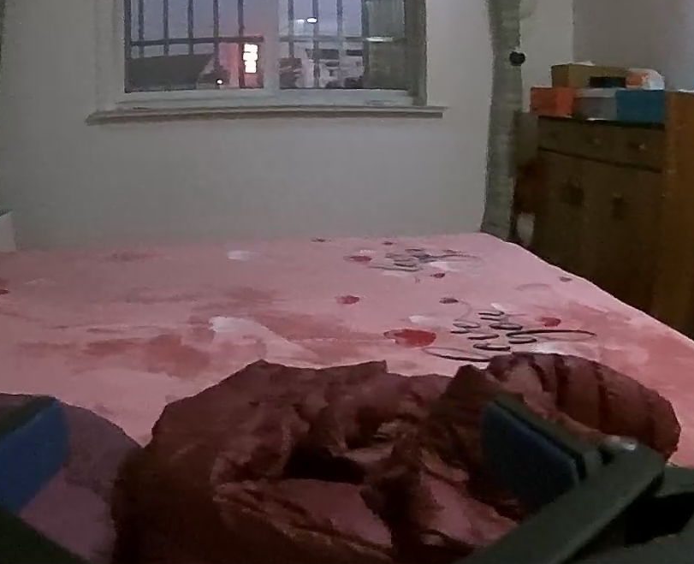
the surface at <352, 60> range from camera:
265 centimetres
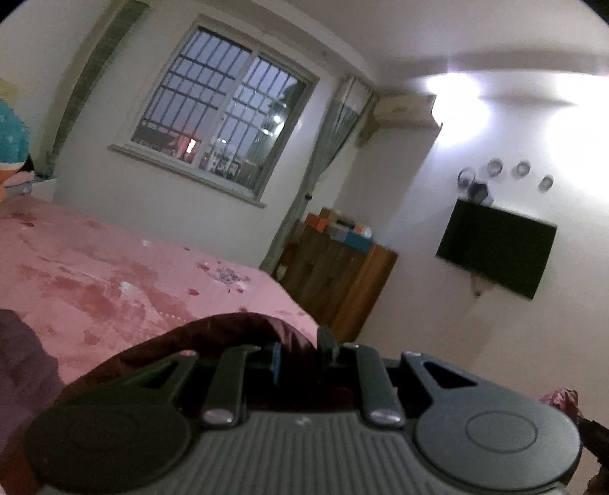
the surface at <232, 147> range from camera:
229 centimetres
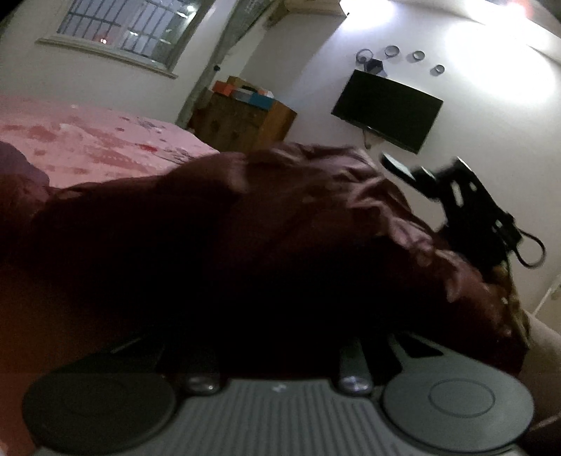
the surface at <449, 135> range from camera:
120 centimetres
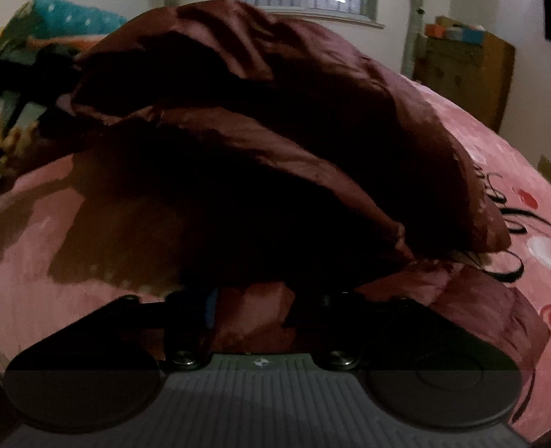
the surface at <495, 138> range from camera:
33 centimetres
